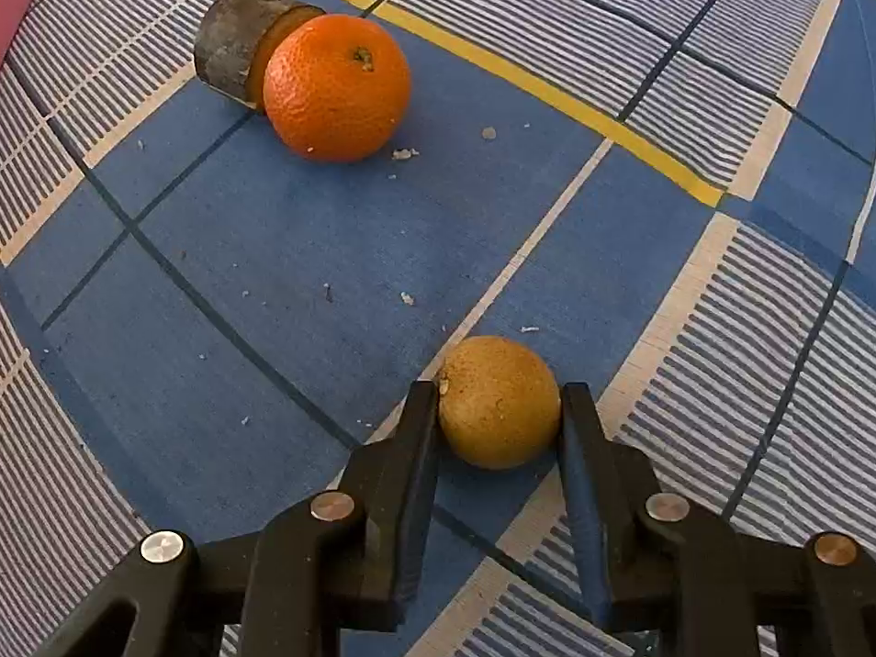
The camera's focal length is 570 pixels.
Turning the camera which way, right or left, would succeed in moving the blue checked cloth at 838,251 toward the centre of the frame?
right
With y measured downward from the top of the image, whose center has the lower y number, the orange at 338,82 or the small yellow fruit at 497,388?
the orange
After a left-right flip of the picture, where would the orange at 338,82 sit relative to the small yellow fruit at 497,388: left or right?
right
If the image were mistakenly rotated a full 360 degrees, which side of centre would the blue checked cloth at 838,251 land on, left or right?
right
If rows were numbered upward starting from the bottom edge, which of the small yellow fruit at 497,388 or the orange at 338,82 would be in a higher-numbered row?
the orange
